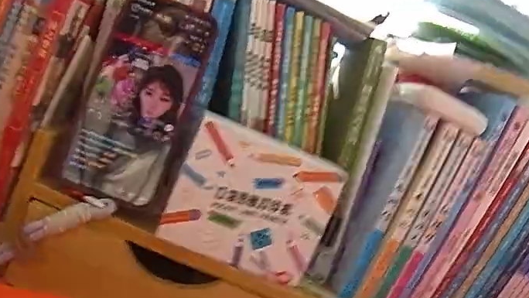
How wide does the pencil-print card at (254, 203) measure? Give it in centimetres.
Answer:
11.3 cm
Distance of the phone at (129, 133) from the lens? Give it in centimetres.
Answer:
41.5 cm
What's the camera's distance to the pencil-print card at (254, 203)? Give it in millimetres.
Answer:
410 mm
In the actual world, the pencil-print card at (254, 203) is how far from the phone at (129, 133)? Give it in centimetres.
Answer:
10.4 cm
